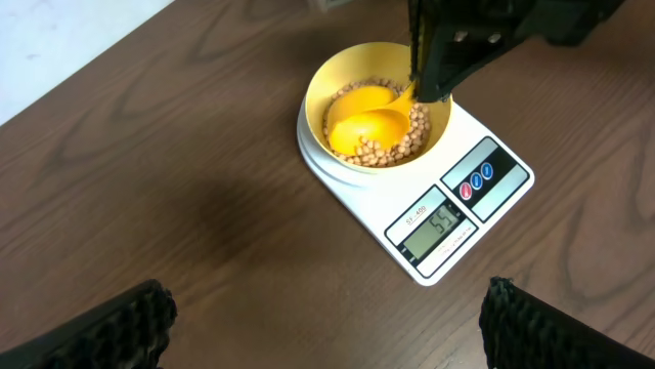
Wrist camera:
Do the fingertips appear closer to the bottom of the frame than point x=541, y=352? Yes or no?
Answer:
No
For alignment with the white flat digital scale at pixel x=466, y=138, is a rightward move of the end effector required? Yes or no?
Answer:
Yes
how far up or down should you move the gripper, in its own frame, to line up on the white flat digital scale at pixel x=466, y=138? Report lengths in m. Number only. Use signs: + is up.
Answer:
-0.028
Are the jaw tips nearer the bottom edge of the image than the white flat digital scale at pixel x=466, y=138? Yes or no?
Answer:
Yes
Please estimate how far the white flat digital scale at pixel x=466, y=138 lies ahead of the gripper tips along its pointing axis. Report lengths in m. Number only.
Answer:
0.236
